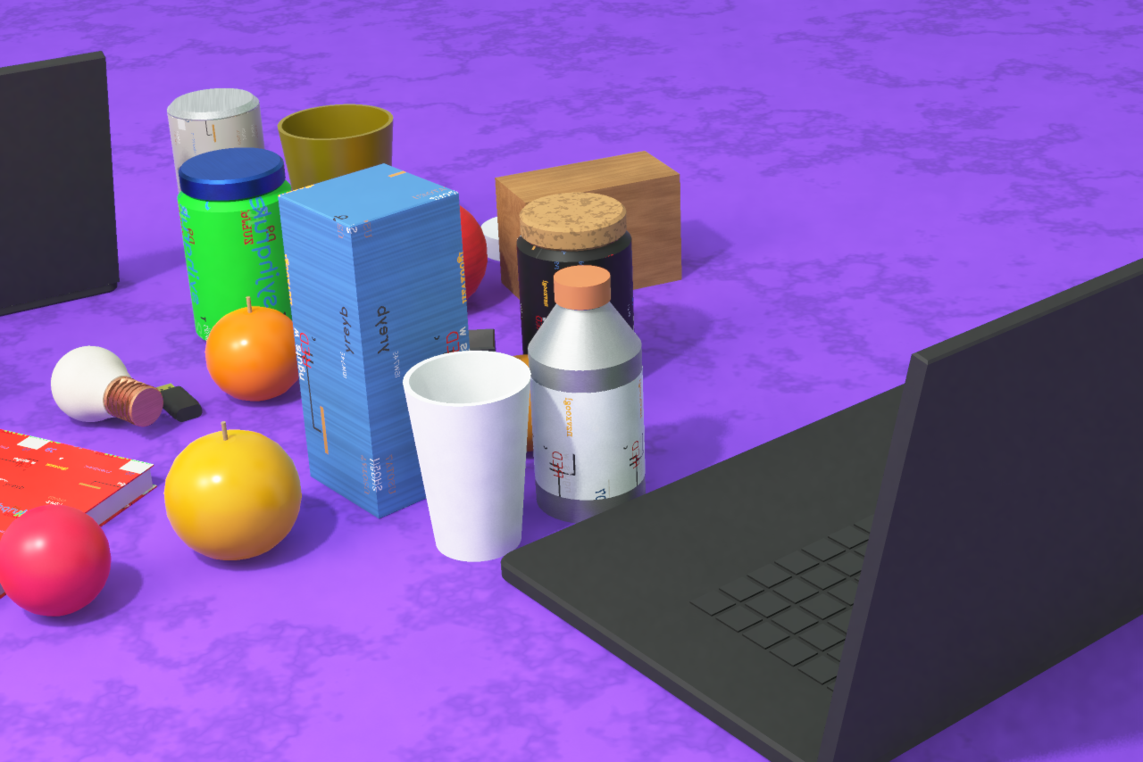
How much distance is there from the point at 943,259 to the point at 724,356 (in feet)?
0.739

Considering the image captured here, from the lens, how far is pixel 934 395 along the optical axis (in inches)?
26.74

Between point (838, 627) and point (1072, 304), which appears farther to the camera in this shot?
point (838, 627)

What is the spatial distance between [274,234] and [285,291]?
1.65 inches

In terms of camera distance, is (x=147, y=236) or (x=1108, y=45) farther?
(x=1108, y=45)

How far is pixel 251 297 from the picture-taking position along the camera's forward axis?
121.9 centimetres

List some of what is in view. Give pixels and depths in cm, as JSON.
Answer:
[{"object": "bottle", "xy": [586, 401], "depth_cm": 98.3}, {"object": "cup", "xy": [471, 449], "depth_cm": 94.7}]

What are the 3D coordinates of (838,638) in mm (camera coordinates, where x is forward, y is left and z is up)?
(883, -127, -122)

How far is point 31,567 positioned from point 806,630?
15.05 inches

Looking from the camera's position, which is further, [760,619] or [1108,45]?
[1108,45]

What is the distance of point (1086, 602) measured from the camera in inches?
33.96

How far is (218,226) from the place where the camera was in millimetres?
1196

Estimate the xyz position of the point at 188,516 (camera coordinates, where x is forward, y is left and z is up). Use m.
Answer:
(0.963, 0.198, -0.070)

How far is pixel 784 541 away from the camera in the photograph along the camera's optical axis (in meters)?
0.968

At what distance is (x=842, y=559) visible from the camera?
947mm

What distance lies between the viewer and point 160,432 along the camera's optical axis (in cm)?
113.7

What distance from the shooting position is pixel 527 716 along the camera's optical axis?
85.9 cm

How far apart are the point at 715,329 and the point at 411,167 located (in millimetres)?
422
